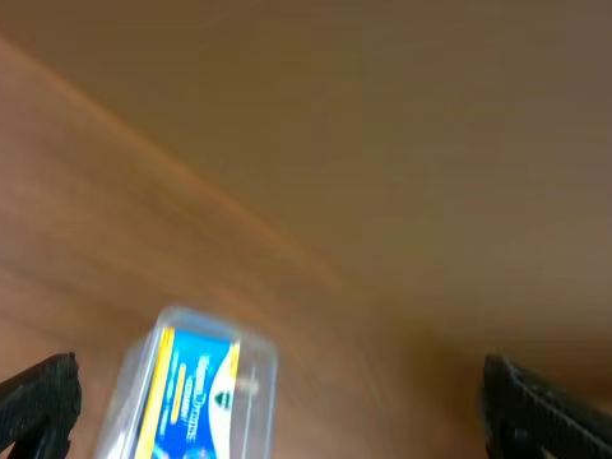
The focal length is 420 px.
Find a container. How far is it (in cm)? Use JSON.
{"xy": [191, 409], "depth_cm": 35.9}
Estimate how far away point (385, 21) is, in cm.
39.1
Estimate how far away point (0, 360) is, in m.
0.356
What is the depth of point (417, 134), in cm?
47.6
